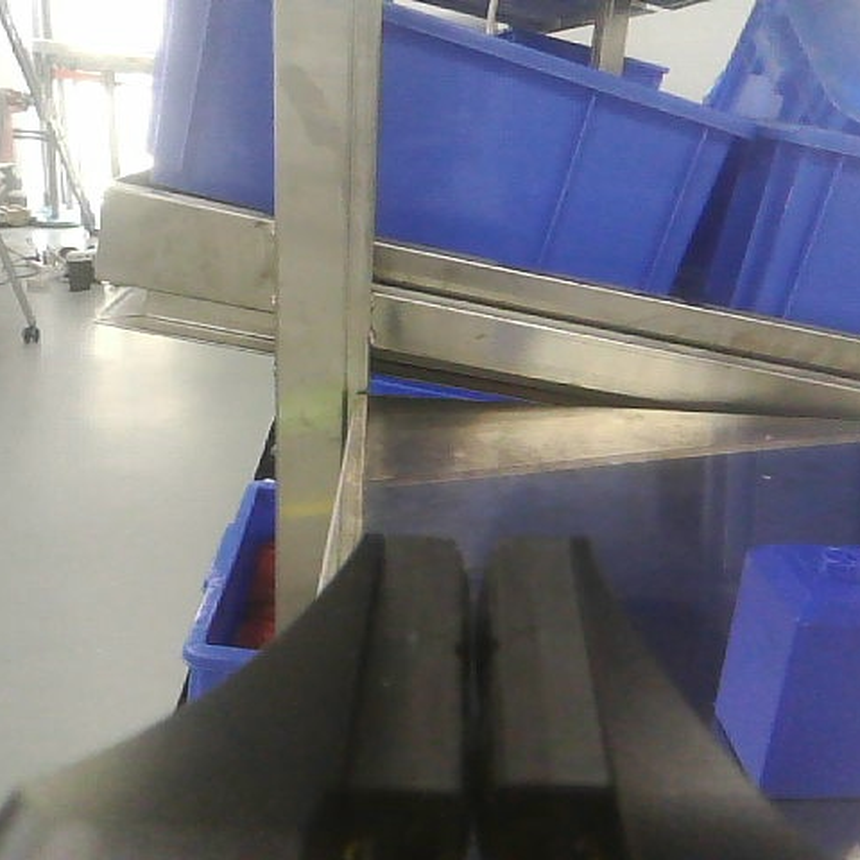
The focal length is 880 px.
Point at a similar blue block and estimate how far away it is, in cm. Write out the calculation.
Position in the image: (830, 636)
Edge pixels: (792, 798), (849, 546)
Size in pixels = √((849 − 792)² + (798 − 546)²) = 258 px
True size ≈ 8.5 cm
Distance from the camera = focal length × true size / size in pixels = 880 × 8.5 / 258 = 29.0 cm
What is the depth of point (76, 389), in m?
2.399
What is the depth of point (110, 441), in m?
2.110
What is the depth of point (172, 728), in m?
0.073
